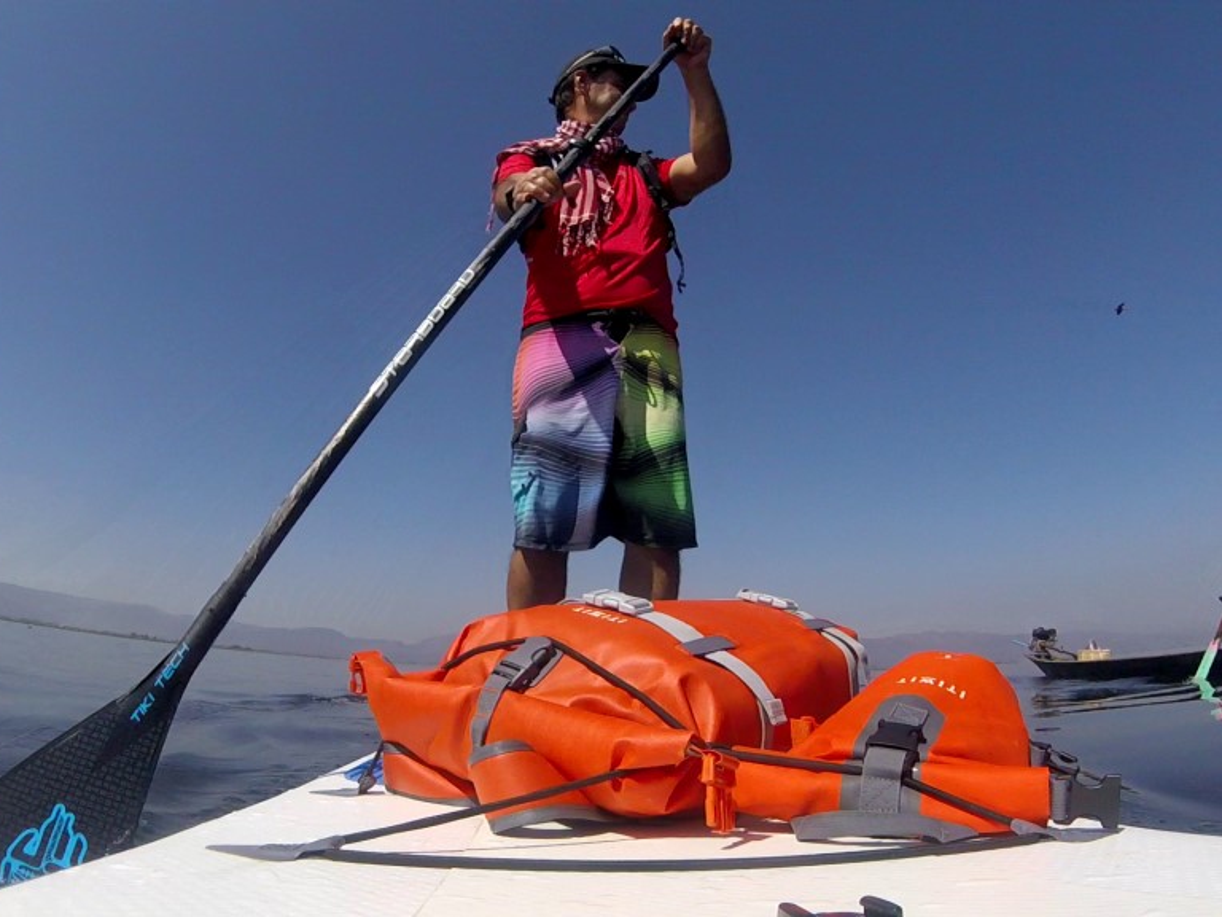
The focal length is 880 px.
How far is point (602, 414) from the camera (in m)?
1.959
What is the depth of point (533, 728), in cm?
123.0
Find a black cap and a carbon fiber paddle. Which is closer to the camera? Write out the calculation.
Black cap: pixel (605, 62), depth ≈ 228.6 cm
Carbon fiber paddle: pixel (136, 728), depth ≈ 153.1 cm
Compare the depths: 153.1 < 228.6
Closer: carbon fiber paddle
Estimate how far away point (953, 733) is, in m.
1.159
